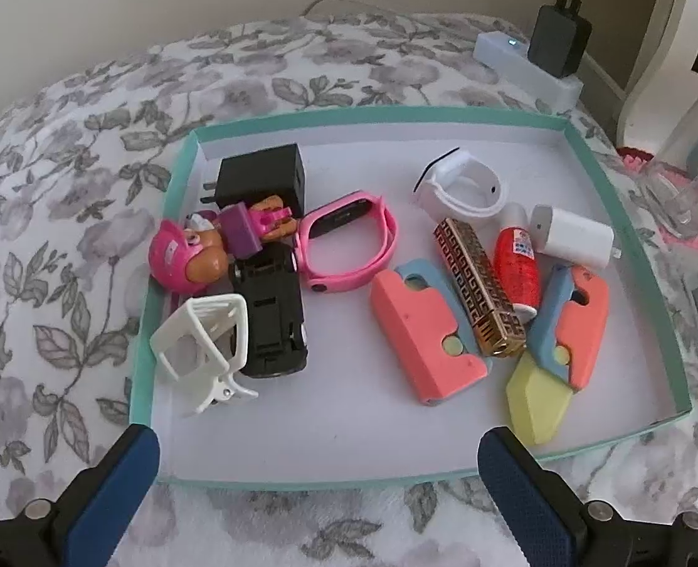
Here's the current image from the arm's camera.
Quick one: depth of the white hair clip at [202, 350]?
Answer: ~15.4cm
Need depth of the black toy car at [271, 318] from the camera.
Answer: ~17.3cm
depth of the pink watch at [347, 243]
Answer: ~22.7cm
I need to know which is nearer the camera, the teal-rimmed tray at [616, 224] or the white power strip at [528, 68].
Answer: The teal-rimmed tray
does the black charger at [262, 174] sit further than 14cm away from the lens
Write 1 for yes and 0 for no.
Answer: 1
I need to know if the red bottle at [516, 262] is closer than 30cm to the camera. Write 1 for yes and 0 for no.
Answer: 1
